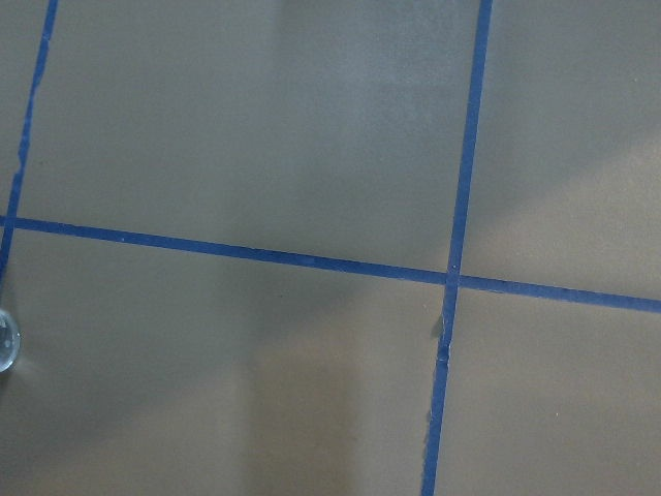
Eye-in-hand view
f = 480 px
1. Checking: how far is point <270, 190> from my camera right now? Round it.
about 16 inches
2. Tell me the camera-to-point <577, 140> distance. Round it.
about 15 inches
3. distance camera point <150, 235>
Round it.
about 17 inches
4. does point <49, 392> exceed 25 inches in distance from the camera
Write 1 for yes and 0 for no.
0
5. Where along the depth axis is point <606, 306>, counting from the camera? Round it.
about 15 inches
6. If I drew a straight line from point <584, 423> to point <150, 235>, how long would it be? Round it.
about 15 inches
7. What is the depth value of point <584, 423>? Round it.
about 15 inches
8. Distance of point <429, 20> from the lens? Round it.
about 16 inches
